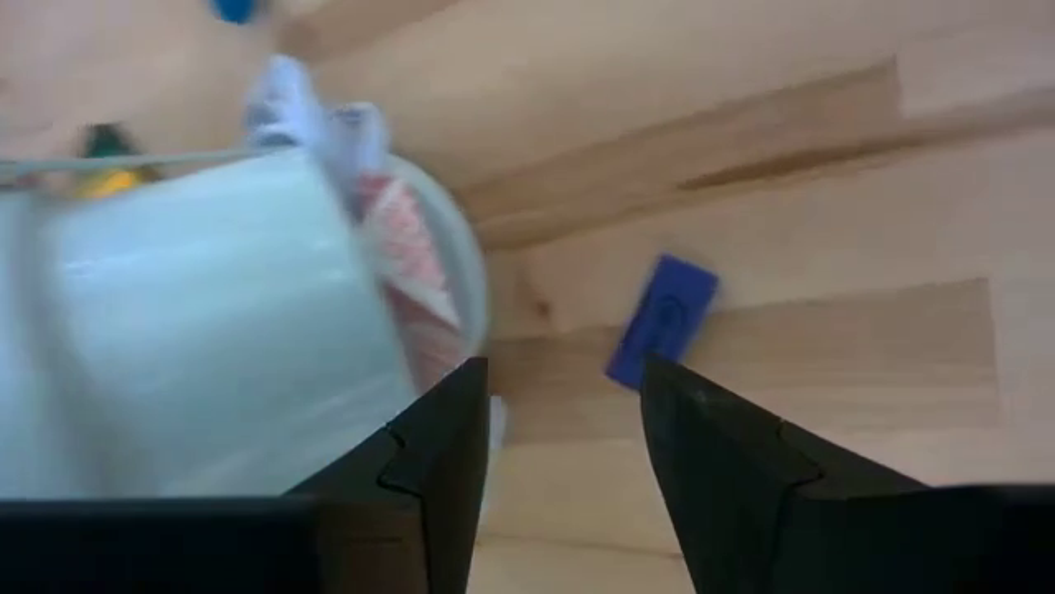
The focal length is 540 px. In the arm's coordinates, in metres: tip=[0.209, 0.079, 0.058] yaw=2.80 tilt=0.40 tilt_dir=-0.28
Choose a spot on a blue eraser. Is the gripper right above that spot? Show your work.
Blue eraser: at (683, 286)
Where the gripper would land: (645, 276)
Offset right in the image ≈ 0.012 m
Offset up in the image ≈ -0.001 m
Image right, in the arm's axes = (cos(yaw), sin(yaw)) = (cos(2.80), sin(2.80)) = (-0.942, 0.335)
Image up, in the arm's axes = (-sin(yaw), cos(yaw)) = (-0.335, -0.942)
Move = offset right · image right + offset up · image up = 0.012 · (-0.942, 0.335) + (-0.001) · (-0.335, -0.942) = (-0.011, 0.005) m
New position = tip + move = (0.209, 0.079) + (-0.011, 0.005) = (0.198, 0.084) m
Distance to move = √((-0.011)² + 0.005²) = 0.012 m
Lined up (within 0.02 m)? 0.012 < 0.02, so yes
